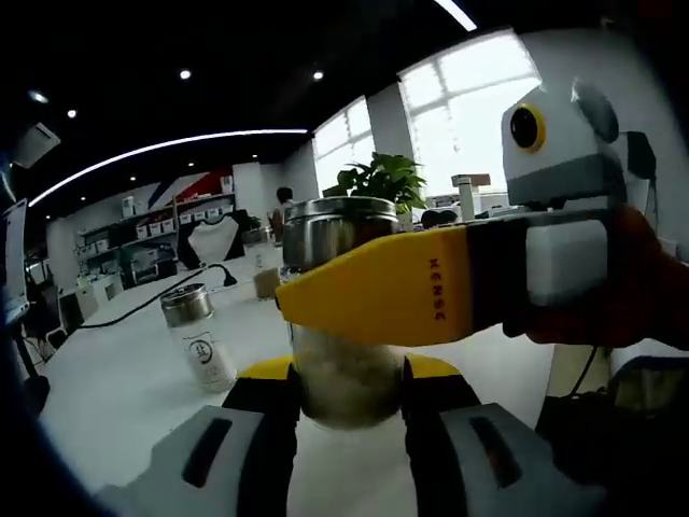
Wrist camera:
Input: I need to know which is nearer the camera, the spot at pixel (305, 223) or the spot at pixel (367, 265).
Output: The spot at pixel (367, 265).
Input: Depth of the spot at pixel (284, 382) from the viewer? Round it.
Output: 8 centimeters.
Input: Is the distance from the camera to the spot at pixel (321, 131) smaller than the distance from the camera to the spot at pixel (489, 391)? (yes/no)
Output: No.
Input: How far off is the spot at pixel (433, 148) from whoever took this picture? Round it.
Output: 226 centimeters.
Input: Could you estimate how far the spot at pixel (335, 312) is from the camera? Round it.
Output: 5 centimeters.
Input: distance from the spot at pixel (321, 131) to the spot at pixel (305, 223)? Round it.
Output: 452 centimeters.
